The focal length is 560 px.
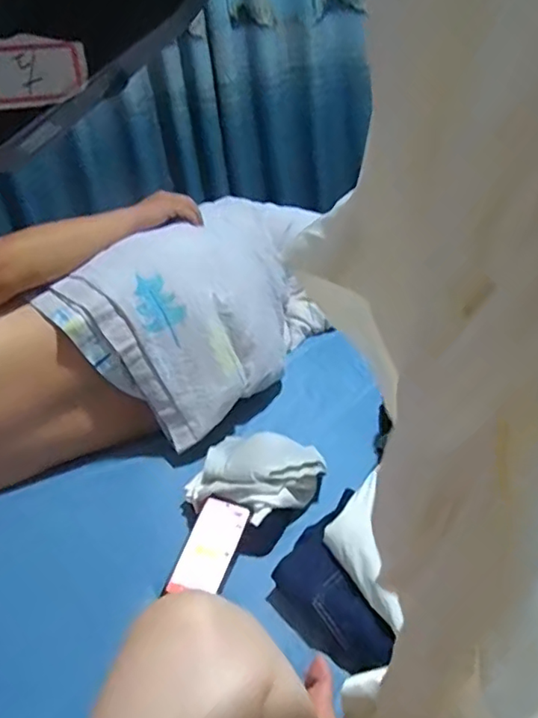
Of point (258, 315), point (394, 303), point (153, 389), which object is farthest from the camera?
point (258, 315)

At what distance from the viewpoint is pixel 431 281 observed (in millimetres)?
242

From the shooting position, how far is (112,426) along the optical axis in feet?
3.294

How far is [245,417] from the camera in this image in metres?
1.064

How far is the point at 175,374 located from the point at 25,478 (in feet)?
1.078

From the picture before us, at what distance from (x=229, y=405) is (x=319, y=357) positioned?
0.305 metres

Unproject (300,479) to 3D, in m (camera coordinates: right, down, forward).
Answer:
(0.046, 0.178, 0.835)

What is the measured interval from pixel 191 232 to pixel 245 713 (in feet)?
2.547

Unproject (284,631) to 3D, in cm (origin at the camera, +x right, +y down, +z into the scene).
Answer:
(2.0, 35.7, 73.7)

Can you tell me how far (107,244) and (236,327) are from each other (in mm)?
263

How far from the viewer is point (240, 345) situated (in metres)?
0.987

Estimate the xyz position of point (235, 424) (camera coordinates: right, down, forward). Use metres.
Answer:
(-0.062, 0.122, 1.051)

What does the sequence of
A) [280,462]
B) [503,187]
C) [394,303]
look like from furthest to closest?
1. [280,462]
2. [394,303]
3. [503,187]

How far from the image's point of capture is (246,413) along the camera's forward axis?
1.070 meters

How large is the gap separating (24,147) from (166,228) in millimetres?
893

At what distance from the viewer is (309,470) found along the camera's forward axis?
2.766 ft

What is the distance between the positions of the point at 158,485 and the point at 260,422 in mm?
219

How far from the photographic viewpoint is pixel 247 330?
3.264 feet

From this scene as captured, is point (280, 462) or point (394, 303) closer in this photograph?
point (394, 303)

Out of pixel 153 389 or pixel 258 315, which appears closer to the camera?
pixel 153 389

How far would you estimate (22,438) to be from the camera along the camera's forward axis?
2.929 feet

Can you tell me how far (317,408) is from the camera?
1.062 metres

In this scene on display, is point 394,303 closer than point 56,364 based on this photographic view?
Yes
